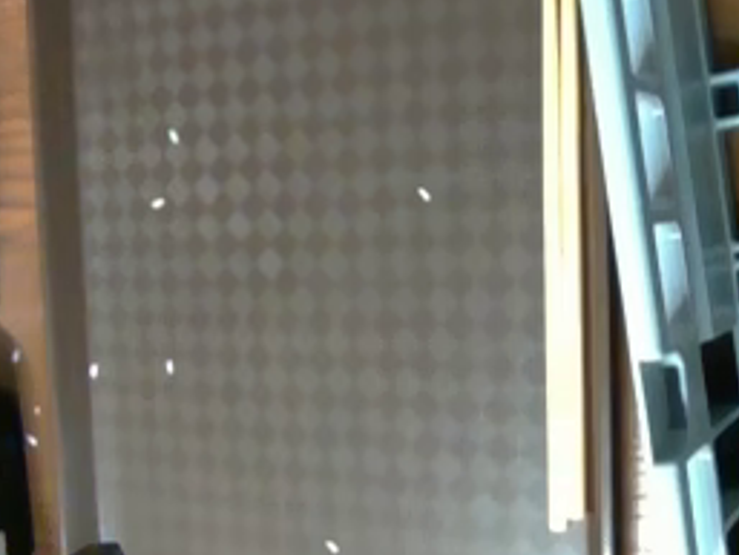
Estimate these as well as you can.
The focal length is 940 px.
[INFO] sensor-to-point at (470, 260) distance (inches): 15
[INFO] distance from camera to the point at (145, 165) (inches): 19
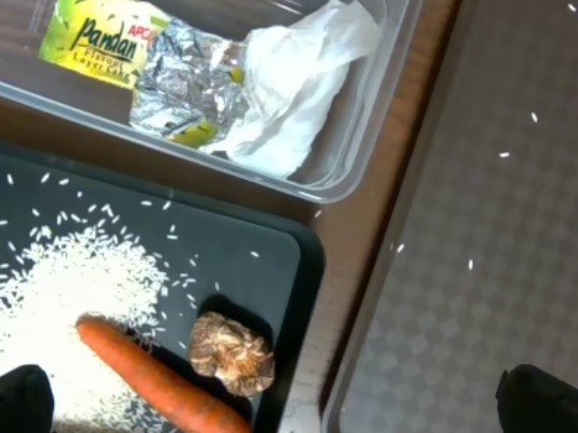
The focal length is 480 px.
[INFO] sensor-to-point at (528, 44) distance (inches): 13
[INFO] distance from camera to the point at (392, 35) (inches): 10
